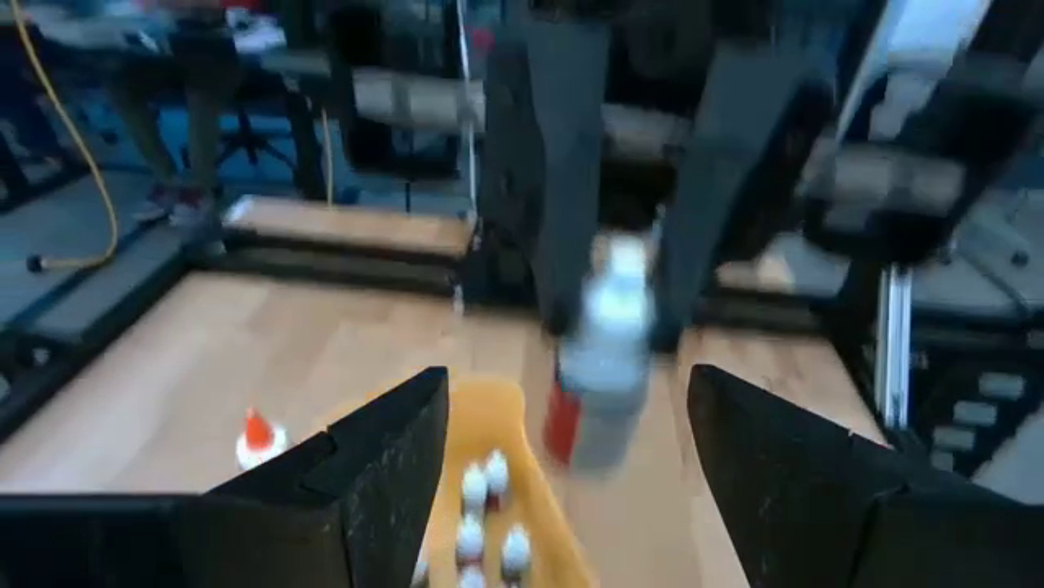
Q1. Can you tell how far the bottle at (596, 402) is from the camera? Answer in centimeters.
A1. 9cm

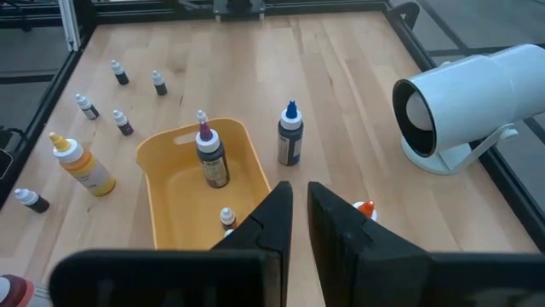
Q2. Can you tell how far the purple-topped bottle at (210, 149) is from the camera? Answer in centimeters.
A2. 33cm

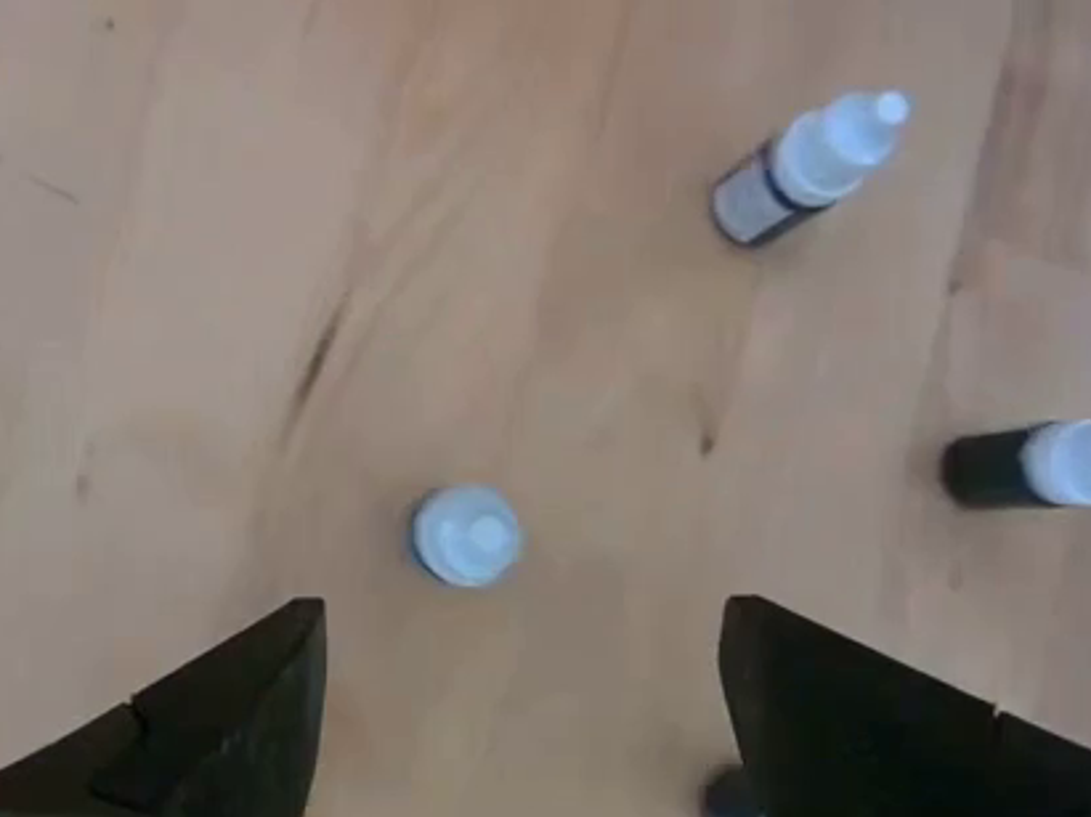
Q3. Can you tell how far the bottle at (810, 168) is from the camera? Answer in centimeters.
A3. 17cm

